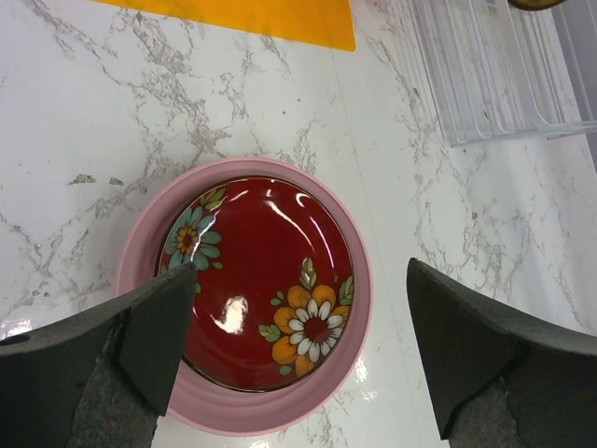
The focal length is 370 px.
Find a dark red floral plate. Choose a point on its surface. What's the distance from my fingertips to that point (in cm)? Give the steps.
Where the fingertips would meet: at (299, 271), depth: about 14.9 cm
Dark red floral plate: at (266, 247), depth: about 28.6 cm
Ahead = object depth - fingertip depth = 28.6 - 14.9 = 13.7 cm
Right of the fingertips: about -2.7 cm
Down from the fingertips: about -0.1 cm
Total distance = sqrt(ahead^2 + right^2 + down^2) = sqrt(13.7^2 + (-2.7)^2 + (-0.1)^2) = 14.0 cm
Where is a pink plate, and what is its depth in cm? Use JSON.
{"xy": [212, 408], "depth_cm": 23.8}
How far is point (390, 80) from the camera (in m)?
0.407
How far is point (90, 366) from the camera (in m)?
0.076
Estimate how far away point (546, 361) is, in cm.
6.2
